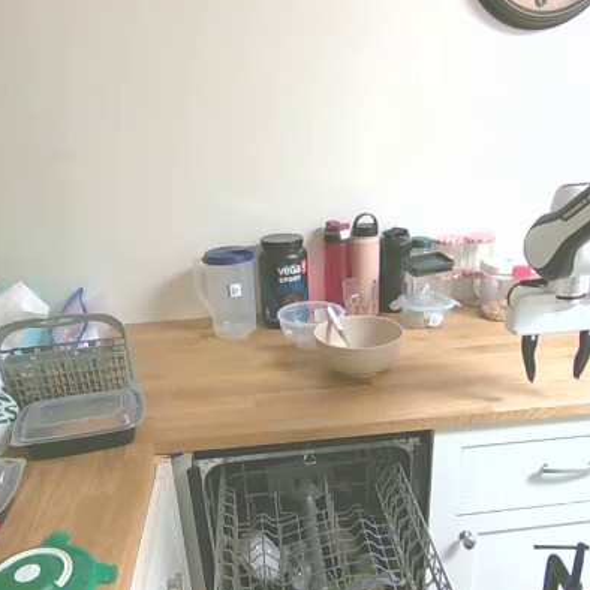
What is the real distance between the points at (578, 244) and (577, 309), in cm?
23.6
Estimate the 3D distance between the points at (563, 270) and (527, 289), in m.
0.157
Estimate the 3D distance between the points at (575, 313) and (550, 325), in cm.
4.7
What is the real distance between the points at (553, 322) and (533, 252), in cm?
19.8
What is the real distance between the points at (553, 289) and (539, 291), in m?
0.026
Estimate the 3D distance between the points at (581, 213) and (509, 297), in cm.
23.6
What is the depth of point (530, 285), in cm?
101.2
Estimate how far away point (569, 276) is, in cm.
88.1
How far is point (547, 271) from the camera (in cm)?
87.6
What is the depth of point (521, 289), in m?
1.016
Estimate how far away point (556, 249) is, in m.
0.849
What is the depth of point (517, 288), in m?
1.013
